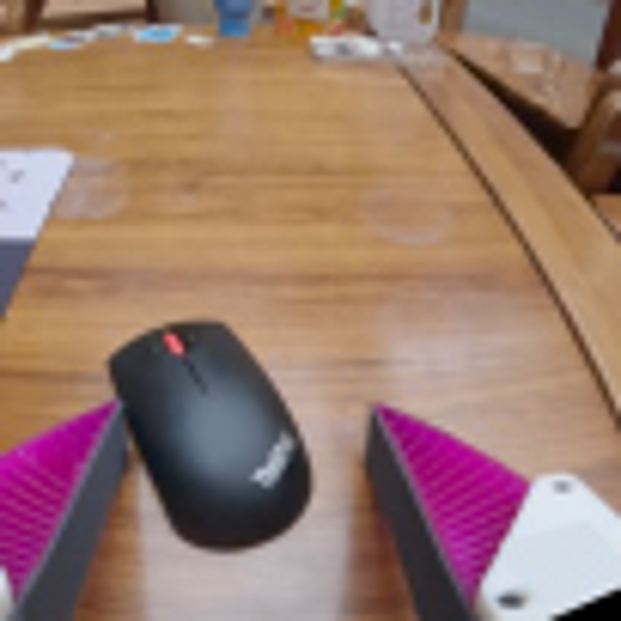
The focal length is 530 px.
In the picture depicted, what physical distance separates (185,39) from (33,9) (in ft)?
1.738

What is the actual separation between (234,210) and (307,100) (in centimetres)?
17.7

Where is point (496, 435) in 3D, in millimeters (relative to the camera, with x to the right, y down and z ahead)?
(81, 56, 217)

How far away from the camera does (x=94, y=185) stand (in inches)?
12.58

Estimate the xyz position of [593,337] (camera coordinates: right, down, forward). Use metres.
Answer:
(0.151, 0.020, 0.256)

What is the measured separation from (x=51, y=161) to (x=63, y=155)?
0.034 ft

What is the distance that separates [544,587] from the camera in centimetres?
7.7

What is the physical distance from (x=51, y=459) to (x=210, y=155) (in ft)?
0.903

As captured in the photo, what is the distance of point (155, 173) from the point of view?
0.335m

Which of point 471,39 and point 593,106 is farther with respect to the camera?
point 471,39

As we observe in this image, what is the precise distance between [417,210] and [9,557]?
0.980 feet

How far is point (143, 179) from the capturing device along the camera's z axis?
1.083 ft

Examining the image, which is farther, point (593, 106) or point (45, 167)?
point (593, 106)

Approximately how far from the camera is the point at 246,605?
159 millimetres

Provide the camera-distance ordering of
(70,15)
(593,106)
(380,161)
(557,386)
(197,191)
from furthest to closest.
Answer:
(70,15)
(593,106)
(380,161)
(197,191)
(557,386)

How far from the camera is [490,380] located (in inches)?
9.37

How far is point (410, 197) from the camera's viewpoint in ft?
1.118

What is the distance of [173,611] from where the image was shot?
0.154 meters

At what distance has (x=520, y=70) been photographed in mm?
1059

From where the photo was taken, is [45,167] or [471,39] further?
[471,39]

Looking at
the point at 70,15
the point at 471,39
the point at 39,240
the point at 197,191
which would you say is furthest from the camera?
the point at 70,15

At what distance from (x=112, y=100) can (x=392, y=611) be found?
431mm

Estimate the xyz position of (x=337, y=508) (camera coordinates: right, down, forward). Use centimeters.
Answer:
(1.2, 7.4, 18.9)
